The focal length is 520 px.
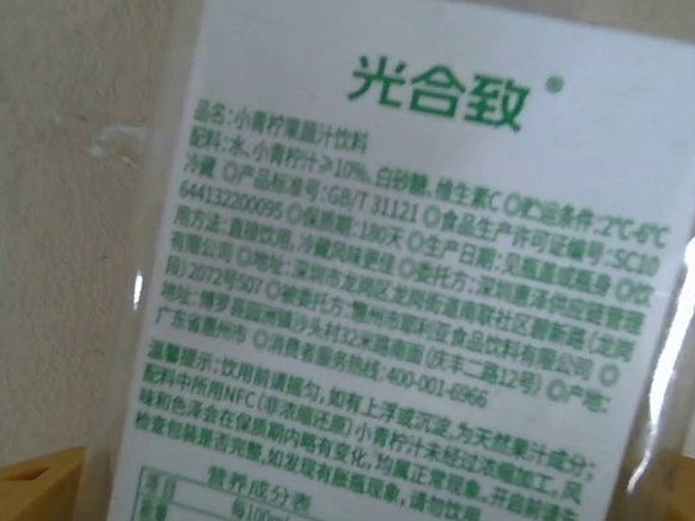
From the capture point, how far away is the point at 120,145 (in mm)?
97

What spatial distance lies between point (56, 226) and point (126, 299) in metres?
0.020

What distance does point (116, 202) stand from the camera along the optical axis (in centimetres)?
9.8

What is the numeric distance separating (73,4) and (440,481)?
0.340 ft

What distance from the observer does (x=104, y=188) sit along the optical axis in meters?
0.098

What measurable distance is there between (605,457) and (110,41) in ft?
0.338

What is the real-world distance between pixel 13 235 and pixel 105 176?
23 millimetres

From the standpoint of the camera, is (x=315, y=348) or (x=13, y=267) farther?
(x=13, y=267)

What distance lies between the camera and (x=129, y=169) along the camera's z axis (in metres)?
0.097

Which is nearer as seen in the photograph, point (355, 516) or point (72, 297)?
point (355, 516)

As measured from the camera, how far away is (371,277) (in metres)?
0.054

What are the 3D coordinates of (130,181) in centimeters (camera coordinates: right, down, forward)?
(-4.1, -1.5, 9.7)

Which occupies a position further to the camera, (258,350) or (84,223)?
(84,223)

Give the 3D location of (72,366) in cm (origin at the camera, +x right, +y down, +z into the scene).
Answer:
(-5.4, 2.1, 9.9)

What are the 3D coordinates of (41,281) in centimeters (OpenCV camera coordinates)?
(-6.0, 0.4, 9.9)

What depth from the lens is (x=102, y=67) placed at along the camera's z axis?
0.097 m

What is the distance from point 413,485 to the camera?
5.4 centimetres

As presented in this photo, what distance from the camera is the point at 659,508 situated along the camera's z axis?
67mm

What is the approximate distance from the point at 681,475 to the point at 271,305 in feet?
0.212

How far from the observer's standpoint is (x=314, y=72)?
2.14 inches

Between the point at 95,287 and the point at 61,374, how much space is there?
0.019m
